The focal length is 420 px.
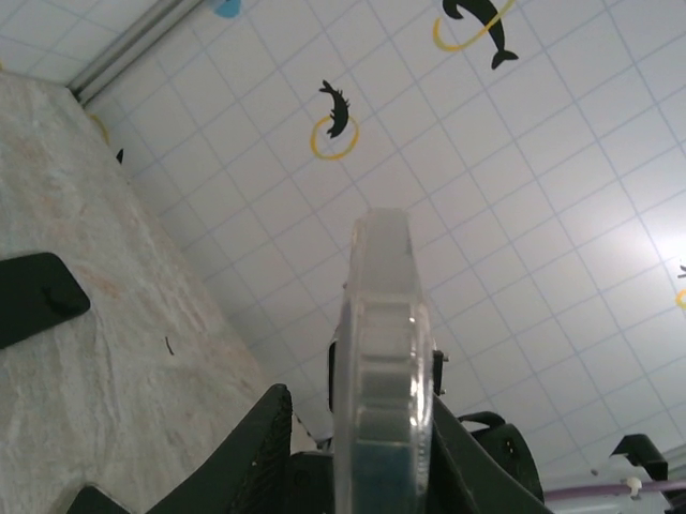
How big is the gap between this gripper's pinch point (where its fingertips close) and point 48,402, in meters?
0.379

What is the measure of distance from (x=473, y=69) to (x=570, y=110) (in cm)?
15.4

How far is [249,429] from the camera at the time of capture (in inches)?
2.76

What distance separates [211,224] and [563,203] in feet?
1.854

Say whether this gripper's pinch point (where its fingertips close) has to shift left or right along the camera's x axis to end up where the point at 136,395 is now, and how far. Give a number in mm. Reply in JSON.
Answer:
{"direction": "left", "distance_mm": 219}

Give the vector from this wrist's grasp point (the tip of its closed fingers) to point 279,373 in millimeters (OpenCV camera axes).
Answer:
(-114, 173, 661)

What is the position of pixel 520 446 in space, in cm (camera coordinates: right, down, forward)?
(11.8, 12.4, 27.5)

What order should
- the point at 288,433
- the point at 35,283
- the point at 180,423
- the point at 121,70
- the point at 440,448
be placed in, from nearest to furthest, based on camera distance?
the point at 440,448 → the point at 288,433 → the point at 35,283 → the point at 180,423 → the point at 121,70

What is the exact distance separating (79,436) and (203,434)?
15.3 cm

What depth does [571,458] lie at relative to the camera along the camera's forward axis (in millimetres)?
727

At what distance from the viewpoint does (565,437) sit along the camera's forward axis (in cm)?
72.0

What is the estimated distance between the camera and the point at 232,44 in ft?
2.116

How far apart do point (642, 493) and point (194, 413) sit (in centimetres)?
45.1

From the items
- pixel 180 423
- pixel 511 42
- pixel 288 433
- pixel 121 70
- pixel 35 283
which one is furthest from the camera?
pixel 121 70

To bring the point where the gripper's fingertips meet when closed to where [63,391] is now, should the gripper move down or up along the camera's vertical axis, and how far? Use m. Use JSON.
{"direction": "down", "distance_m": 0.087}

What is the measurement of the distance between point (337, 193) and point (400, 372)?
0.618 meters

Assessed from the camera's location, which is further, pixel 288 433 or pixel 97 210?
pixel 97 210

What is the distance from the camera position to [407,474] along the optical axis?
6.9 centimetres

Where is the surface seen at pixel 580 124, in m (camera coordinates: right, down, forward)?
(0.349, -0.196, 0.608)

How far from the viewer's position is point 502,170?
0.637 m

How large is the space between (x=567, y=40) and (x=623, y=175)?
0.693 ft

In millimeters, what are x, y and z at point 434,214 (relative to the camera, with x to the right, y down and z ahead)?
(147, -70, 665)

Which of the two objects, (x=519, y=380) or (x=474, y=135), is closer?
(x=474, y=135)

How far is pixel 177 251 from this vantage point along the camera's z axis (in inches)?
25.61

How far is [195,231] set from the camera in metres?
0.721

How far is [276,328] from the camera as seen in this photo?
2.428 ft

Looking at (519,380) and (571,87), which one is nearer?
(571,87)
